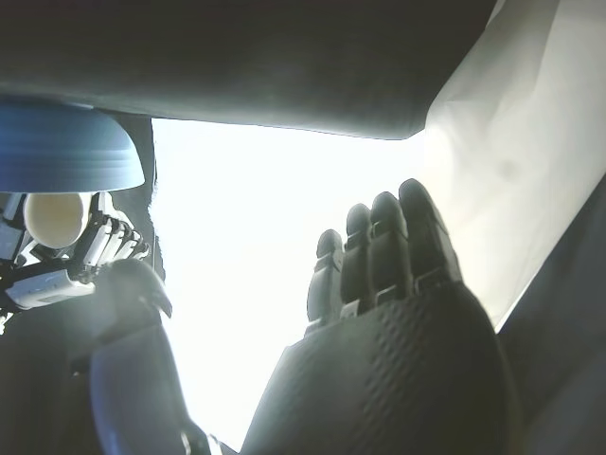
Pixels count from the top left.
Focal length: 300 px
In this image, the depth of the surface at (x=14, y=114) is roughly 211 millimetres.
The camera sees the surface at (x=465, y=131) at a depth of 260 millimetres.
The surface at (x=529, y=284) has a depth from the camera of 303 millimetres.
The camera sees the surface at (x=495, y=43) at a depth of 229 millimetres.
